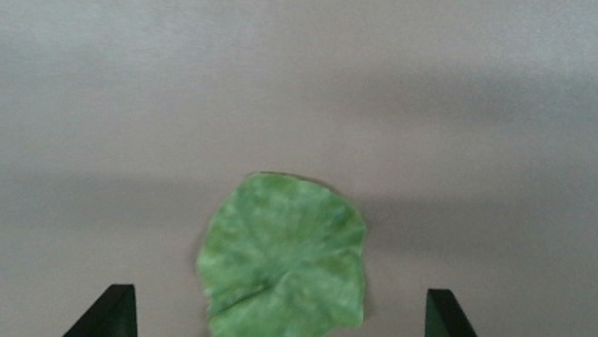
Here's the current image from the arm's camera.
**Which side of the fingers is the green lettuce on, and how far over (cm)?**
0.9 cm to the left.

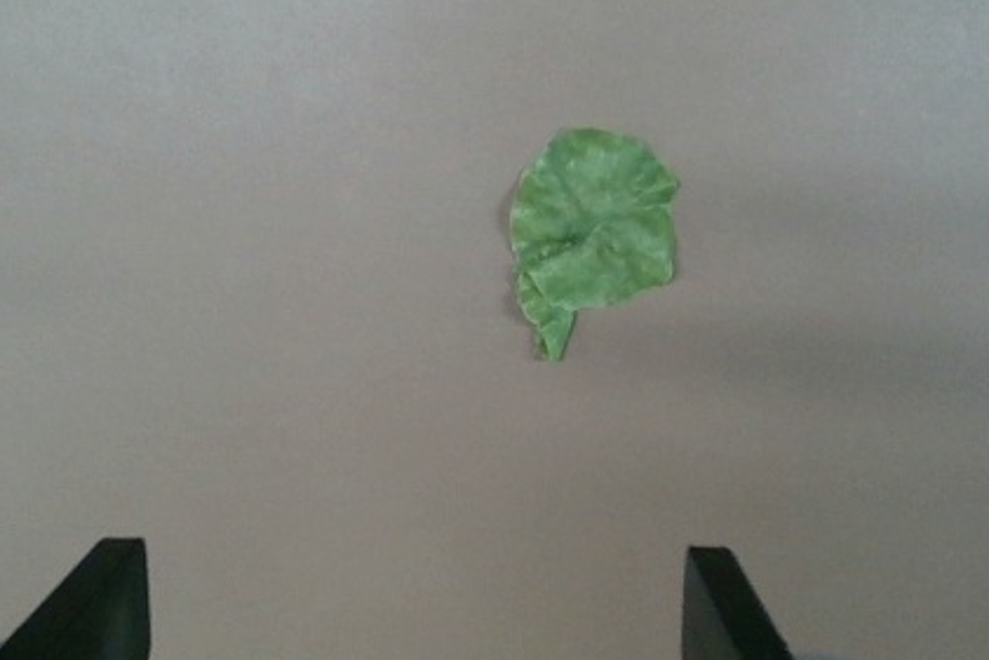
**Which side of the fingers is the green lettuce on, and how far over (cm)?**
8.0 cm to the right.

